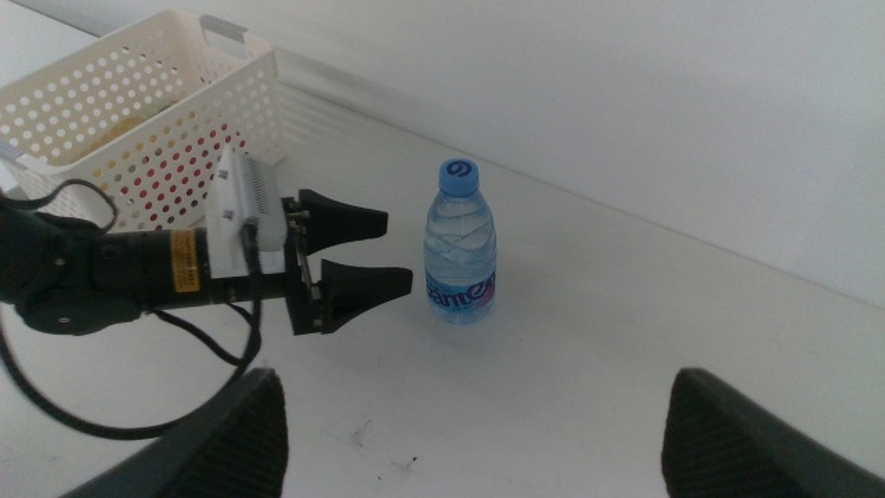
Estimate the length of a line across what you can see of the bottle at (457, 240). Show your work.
Physical size ~ 6.1 cm
Edges: (423, 240), (495, 240)
Apparent size = 495 - 423 = 72 px
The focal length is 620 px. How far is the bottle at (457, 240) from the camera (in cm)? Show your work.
Distance from the camera = focal length * physical size / apparent size = 620 * 6.1 / 72 = 52.5 cm
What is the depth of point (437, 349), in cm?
57.6
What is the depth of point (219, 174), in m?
0.404
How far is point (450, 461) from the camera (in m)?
0.502
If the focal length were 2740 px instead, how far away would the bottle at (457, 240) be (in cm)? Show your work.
Distance from the camera = focal length * physical size / apparent size = 2740 * 6.1 / 72 = 232.1 cm
